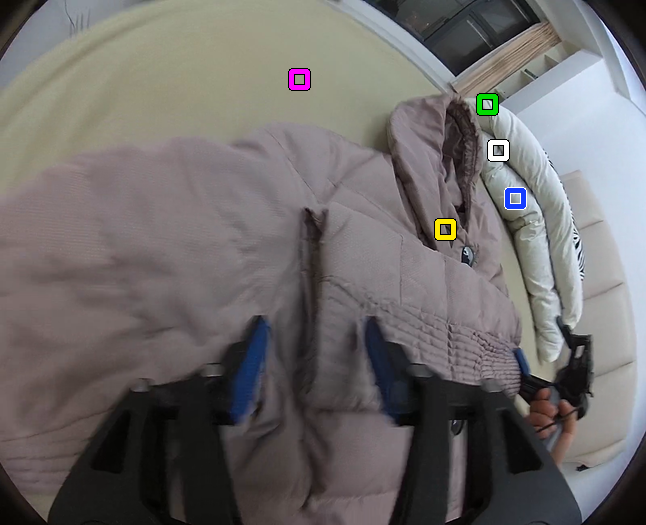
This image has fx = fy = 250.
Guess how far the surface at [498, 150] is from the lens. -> About 617 mm.
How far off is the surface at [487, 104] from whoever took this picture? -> About 674 mm.
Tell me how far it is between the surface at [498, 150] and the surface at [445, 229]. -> About 684 mm.
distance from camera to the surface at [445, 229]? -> About 253 mm.
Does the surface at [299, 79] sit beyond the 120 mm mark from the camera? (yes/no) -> Yes.
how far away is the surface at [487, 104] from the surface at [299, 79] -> About 895 mm.
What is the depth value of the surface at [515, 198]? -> About 590 mm.
